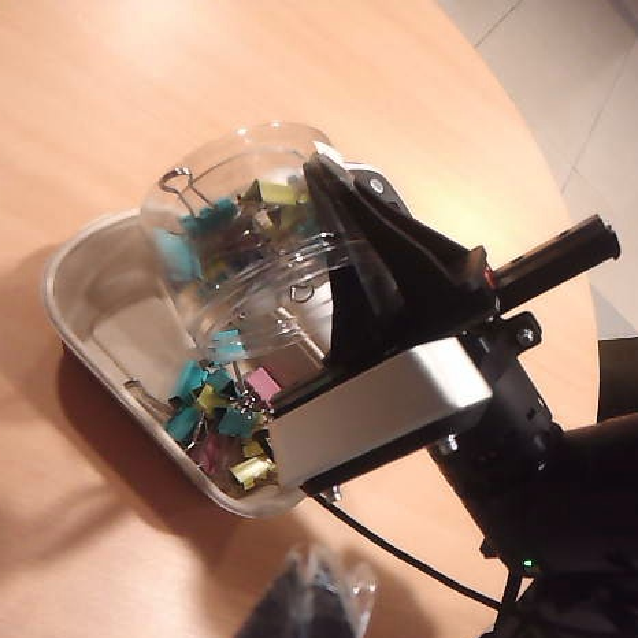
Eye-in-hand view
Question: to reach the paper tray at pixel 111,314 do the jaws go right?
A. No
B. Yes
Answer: A. No

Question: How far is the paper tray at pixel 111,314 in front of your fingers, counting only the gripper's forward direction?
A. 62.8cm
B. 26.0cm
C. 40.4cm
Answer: B. 26.0cm

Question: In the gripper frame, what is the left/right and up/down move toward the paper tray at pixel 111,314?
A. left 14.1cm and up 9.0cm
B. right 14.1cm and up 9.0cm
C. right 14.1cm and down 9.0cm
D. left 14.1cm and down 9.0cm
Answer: D. left 14.1cm and down 9.0cm

